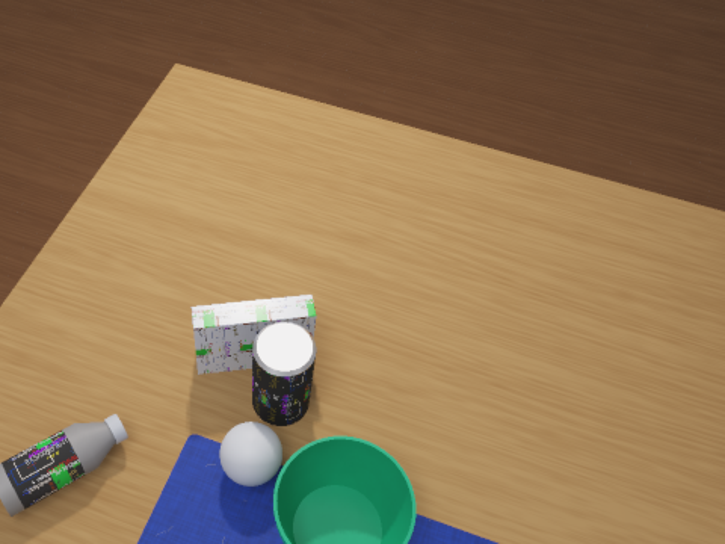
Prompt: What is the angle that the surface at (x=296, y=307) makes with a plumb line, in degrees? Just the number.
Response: 90

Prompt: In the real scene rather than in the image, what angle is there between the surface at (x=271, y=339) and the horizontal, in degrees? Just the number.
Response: 1

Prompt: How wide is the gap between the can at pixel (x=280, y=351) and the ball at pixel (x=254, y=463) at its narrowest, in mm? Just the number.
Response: 19

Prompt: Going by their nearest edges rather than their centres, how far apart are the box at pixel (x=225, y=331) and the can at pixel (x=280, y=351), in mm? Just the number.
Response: 15

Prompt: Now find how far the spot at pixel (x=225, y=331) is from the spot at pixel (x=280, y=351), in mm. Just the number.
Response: 82

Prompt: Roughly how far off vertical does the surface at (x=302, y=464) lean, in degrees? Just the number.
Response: 11

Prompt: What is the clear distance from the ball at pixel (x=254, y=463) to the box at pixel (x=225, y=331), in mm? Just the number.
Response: 89

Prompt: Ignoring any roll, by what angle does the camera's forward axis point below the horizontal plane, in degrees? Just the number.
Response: 52

